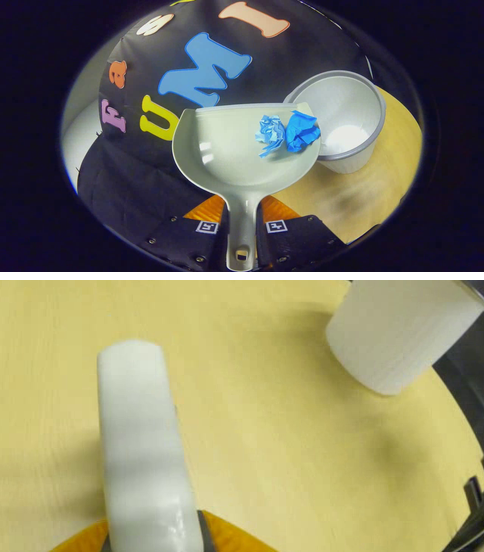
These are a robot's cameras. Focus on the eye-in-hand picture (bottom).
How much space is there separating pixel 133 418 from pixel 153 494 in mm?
39

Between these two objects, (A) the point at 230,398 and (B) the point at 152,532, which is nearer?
(B) the point at 152,532

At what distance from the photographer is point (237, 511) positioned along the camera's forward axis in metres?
0.256

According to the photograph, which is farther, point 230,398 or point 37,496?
point 230,398

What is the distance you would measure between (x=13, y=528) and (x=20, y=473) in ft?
0.182

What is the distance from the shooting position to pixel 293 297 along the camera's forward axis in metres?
0.555

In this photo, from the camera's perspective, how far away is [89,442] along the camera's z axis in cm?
23.1

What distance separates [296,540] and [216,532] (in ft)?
0.553

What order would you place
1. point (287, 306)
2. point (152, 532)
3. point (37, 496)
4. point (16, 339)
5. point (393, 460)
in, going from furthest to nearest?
point (287, 306), point (393, 460), point (16, 339), point (37, 496), point (152, 532)

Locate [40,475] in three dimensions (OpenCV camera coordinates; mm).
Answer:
(-161, 61, 195)

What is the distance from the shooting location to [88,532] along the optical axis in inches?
4.42

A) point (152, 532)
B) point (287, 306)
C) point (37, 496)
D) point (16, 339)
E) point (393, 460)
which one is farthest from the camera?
point (287, 306)

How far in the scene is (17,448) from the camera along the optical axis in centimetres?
19.6

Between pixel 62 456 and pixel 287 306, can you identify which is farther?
pixel 287 306

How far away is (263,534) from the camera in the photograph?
252 mm

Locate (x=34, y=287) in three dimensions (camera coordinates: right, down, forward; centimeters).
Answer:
(-29.7, -21.9, 31.3)

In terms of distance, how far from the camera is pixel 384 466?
366 millimetres

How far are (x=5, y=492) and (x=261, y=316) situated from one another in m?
0.449

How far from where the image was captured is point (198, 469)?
0.265m

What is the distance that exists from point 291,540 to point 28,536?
230 millimetres

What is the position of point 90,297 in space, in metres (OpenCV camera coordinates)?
(-0.208, -0.193, 0.342)

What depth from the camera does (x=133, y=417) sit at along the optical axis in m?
0.119

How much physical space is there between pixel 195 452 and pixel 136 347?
161 mm
